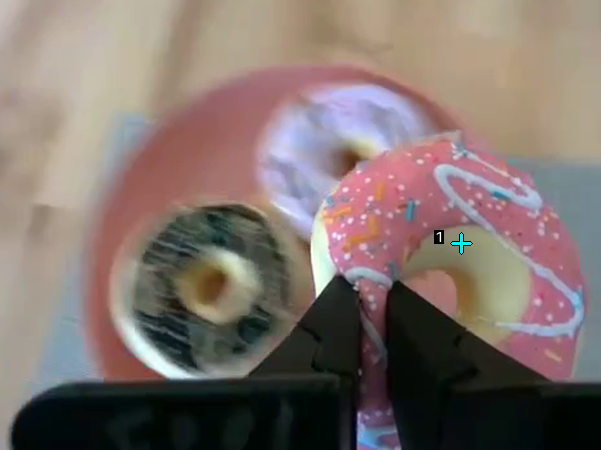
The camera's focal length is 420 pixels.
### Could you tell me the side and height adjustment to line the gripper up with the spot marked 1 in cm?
2.2 centimeters to the right, 1.3 centimeters up

